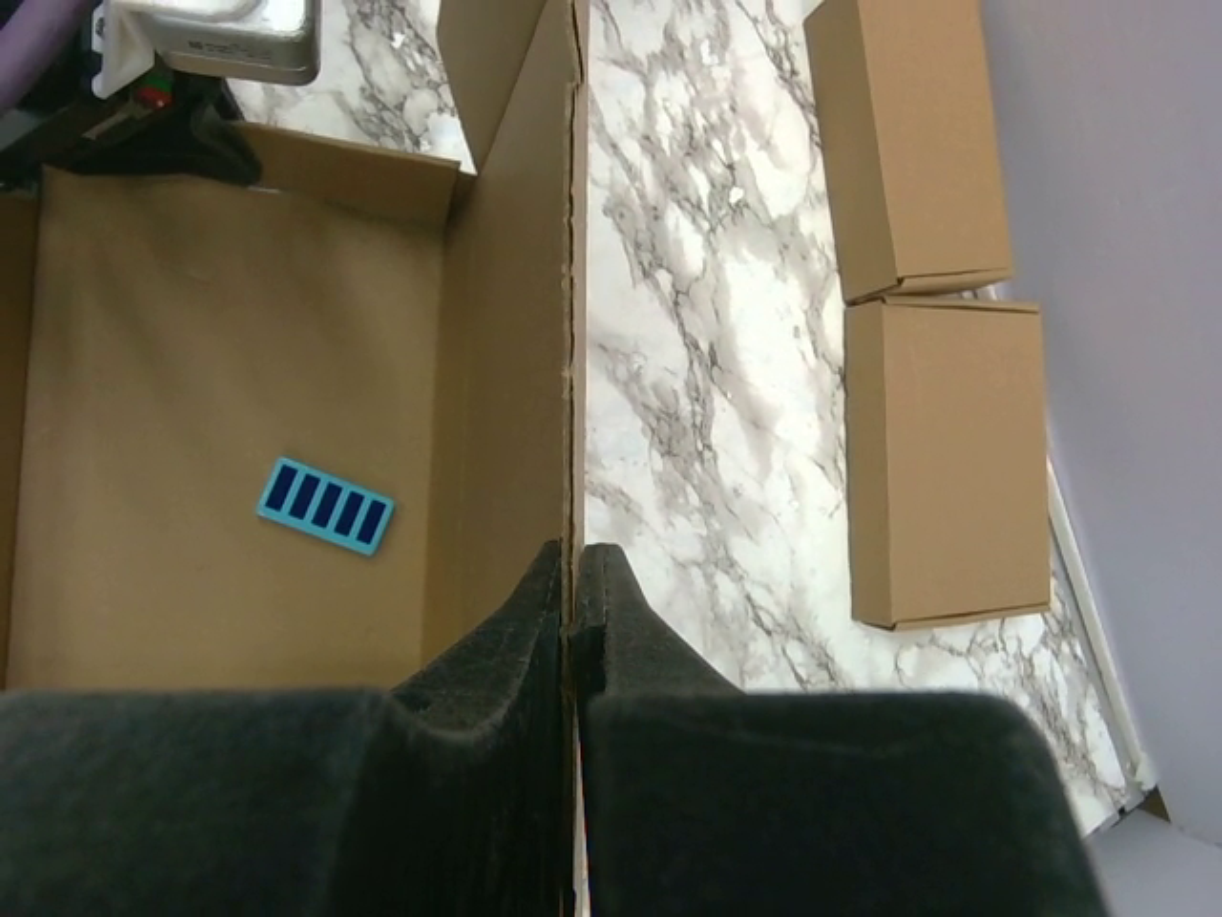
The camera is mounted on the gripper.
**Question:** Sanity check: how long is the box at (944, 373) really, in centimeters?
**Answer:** 19.9 centimeters.

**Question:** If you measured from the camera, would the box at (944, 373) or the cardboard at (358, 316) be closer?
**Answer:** Should be the cardboard.

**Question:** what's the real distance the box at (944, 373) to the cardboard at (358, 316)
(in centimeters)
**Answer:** Estimated: 34.5 centimeters.

